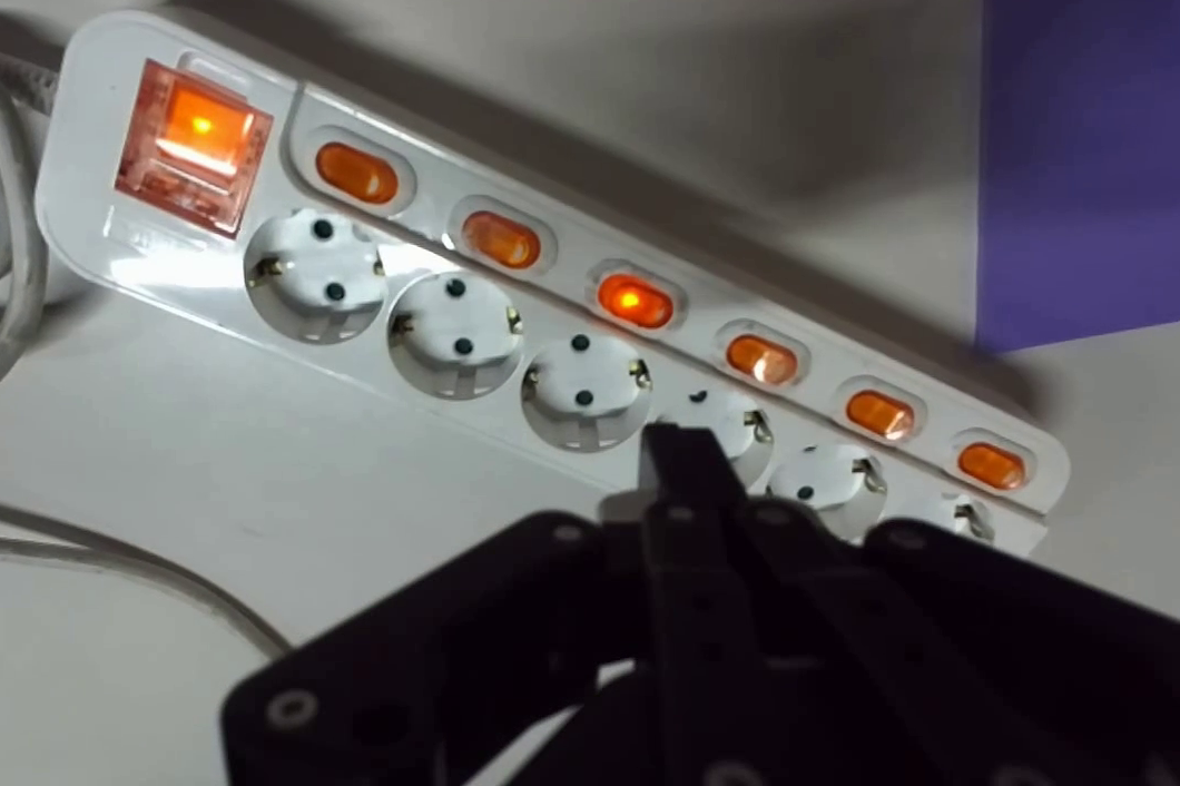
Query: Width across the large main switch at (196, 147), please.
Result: Maybe 3.3 cm.
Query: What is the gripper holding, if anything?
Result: Nothing
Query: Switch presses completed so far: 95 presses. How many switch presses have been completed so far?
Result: 95 presses
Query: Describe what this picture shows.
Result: A black gripper is over a white power strip with empty round sockets, a row of orange switches and a larger lit switch at one end, on a pale surface with a purple area at the right.
